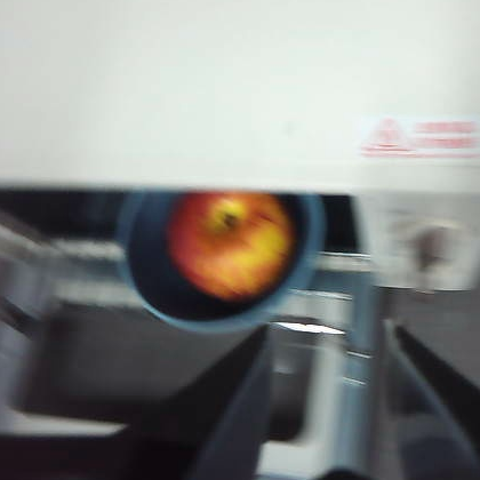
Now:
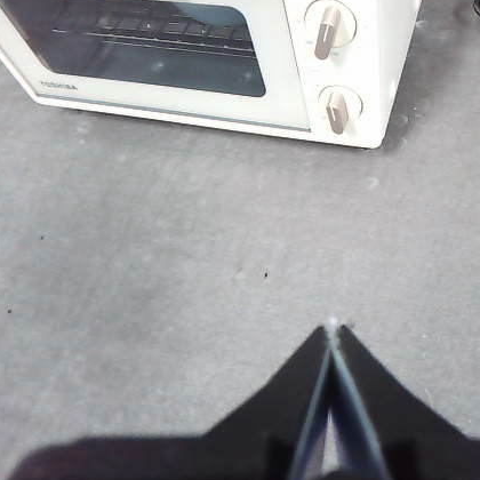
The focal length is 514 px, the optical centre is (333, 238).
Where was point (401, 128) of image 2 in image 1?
hidden
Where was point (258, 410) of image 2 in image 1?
on the gripper
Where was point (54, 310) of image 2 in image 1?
out of view
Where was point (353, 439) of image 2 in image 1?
on the gripper
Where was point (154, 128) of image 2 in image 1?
hidden
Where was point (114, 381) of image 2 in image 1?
out of view
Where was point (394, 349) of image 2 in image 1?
out of view
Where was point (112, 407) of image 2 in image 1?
out of view
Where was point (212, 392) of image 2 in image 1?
out of view
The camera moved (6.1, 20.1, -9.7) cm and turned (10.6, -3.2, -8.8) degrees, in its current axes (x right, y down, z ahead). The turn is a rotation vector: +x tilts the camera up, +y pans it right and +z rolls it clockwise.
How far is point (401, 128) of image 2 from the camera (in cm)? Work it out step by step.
In image 1: hidden, so can't triangulate
Depth ≈ 50.6 cm
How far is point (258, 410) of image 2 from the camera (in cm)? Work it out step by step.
In image 1: it moves with the camera, so can't triangulate
Depth ≈ 8.6 cm
